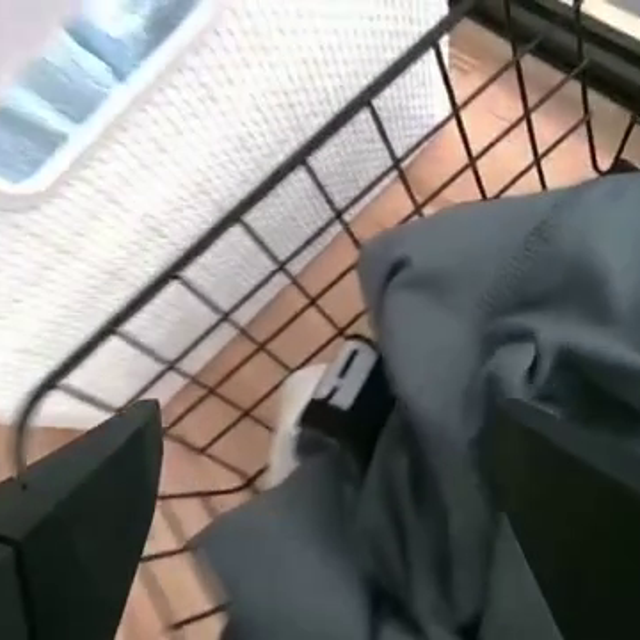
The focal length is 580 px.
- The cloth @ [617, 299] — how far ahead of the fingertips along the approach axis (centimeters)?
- 3.7 cm ahead.
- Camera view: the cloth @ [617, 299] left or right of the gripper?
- I'd say right.
